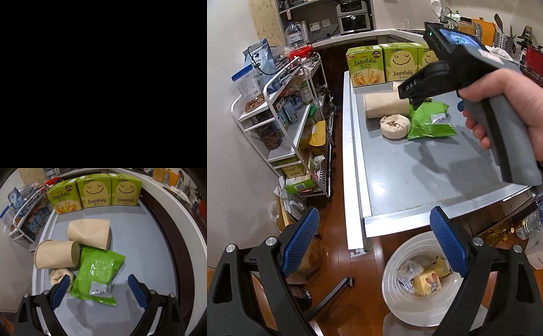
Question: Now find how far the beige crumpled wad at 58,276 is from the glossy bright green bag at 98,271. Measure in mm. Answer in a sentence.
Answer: It's about 83 millimetres.

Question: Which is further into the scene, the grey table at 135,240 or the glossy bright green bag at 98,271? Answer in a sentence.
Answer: My answer is the grey table.

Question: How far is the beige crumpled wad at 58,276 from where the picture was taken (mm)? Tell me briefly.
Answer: 141 millimetres.

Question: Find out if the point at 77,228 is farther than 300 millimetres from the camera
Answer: No.

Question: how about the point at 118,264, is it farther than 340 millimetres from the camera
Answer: No.

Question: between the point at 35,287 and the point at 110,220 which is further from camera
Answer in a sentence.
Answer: The point at 110,220 is further.

